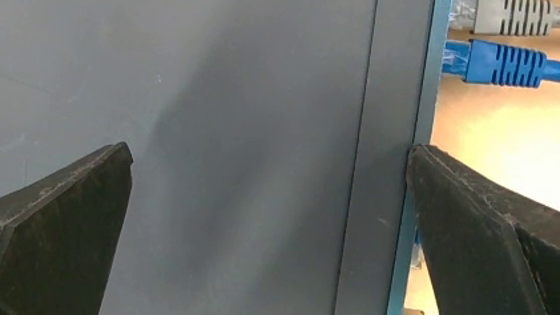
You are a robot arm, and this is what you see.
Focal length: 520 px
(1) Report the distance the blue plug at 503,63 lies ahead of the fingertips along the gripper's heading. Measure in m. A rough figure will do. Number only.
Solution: 0.02
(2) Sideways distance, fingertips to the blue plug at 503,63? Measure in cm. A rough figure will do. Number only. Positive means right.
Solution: 7
